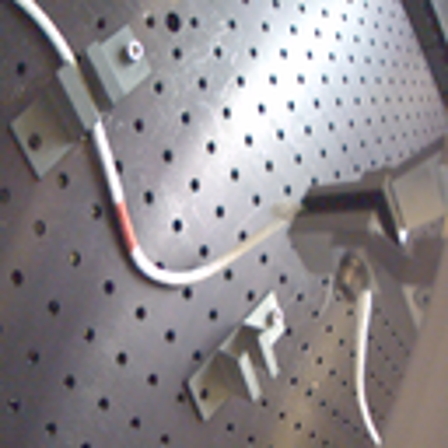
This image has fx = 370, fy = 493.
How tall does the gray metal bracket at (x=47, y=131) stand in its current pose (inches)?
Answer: 0.9 inches
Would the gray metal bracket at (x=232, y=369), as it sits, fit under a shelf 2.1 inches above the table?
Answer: yes
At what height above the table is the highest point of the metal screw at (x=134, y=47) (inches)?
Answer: 0.6 inches
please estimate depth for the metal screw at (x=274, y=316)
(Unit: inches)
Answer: 11.0 inches
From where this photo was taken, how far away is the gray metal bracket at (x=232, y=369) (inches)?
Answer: 9.6 inches
